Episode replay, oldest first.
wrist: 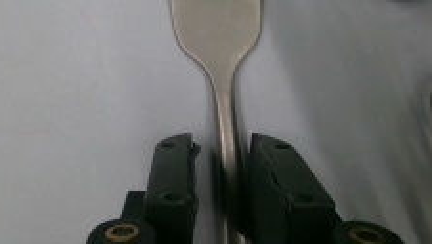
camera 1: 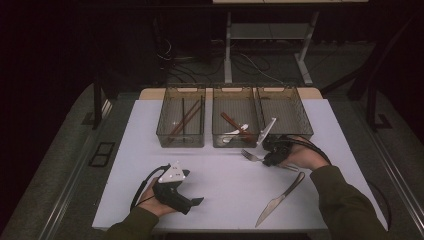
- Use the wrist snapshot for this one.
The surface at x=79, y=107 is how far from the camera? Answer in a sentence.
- Its depth is about 0.106 metres.
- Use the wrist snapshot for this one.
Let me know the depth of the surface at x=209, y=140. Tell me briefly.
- Around 0.101 metres.
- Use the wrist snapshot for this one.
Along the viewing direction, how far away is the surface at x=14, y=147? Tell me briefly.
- Roughly 0.104 metres.
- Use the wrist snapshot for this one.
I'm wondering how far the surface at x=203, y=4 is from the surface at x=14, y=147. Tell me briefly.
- Around 0.062 metres, point to point.
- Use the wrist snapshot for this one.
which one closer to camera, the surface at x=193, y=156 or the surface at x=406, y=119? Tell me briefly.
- The surface at x=193, y=156.
